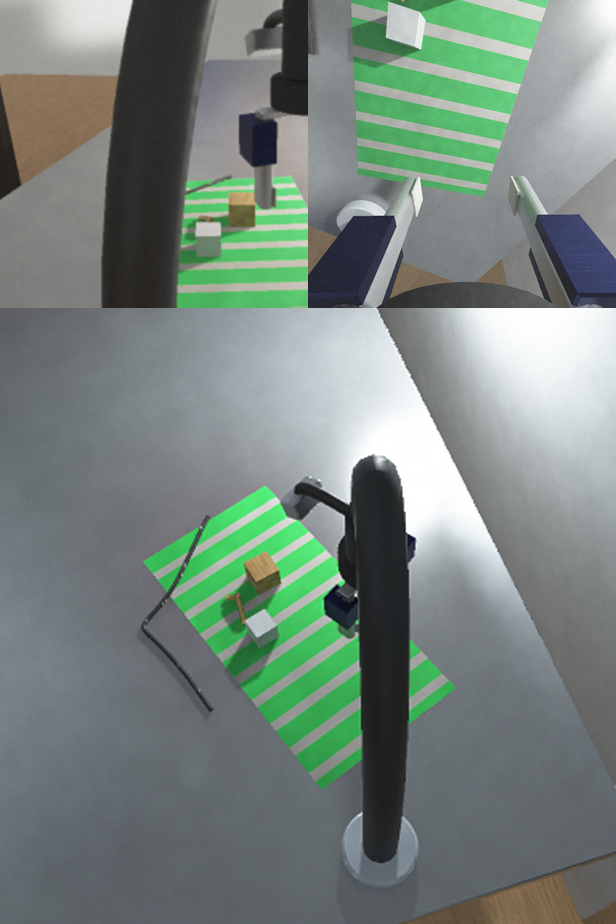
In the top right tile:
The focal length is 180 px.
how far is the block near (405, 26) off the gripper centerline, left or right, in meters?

0.064 meters to the left to line up with the block near (405, 26).

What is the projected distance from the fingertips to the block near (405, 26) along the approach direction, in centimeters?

10.5 centimeters ahead.

